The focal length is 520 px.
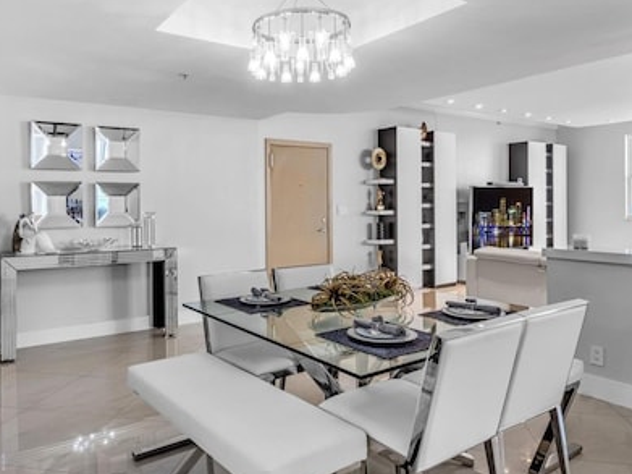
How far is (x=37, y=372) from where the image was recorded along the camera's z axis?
12.2ft

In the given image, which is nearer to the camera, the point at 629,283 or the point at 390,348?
the point at 390,348

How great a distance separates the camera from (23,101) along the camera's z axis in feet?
13.8

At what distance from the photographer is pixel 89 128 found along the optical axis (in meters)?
4.56

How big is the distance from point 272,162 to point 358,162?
1345 millimetres

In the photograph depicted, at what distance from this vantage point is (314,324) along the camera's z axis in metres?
2.43

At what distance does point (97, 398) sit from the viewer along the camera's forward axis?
10.8ft

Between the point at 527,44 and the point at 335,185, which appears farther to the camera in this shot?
the point at 335,185

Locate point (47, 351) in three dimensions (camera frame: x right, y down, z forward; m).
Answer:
(-2.24, 0.95, 4.24)

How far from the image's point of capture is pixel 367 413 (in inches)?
80.0

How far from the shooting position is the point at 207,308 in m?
2.74

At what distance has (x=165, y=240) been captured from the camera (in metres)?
5.10

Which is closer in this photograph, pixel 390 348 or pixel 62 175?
pixel 390 348

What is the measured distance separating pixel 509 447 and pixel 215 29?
2753mm

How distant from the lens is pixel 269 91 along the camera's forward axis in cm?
418

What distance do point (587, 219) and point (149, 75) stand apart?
7.85 meters

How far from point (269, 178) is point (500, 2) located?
12.0ft

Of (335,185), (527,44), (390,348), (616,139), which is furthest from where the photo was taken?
(616,139)

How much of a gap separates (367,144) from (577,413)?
4245mm

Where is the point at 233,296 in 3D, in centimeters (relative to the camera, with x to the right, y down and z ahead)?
(-50, 35, 308)

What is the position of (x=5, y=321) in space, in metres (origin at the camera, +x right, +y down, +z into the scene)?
(-2.42, 0.65, 3.91)

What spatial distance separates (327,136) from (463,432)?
486cm

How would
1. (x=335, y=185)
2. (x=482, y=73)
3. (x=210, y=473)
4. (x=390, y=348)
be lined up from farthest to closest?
(x=335, y=185) > (x=482, y=73) > (x=210, y=473) > (x=390, y=348)
